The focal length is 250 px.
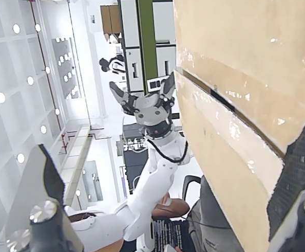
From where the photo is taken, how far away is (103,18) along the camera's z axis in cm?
191.3

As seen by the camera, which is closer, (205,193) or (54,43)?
(205,193)

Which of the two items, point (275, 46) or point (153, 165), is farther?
point (153, 165)

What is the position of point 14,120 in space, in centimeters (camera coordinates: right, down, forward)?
(-318.8, -11.2, 591.0)

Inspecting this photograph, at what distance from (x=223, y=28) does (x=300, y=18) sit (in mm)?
86

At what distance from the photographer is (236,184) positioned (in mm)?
193

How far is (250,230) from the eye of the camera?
18.3 cm

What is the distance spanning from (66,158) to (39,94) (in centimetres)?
185.1

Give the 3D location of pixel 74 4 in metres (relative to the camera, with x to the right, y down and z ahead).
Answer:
(-2.034, -3.075, 6.469)

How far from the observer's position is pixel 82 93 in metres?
6.896

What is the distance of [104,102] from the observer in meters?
6.851

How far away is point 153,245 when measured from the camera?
0.993 meters

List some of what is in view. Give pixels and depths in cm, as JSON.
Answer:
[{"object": "box", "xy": [273, 24], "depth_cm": 11.5}]

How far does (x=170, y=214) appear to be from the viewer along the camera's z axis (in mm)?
1098

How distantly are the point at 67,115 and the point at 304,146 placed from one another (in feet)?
25.109

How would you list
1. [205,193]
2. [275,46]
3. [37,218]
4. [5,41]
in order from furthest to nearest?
[5,41]
[205,193]
[275,46]
[37,218]

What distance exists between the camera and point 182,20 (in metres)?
0.307

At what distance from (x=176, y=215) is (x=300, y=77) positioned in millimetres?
1084
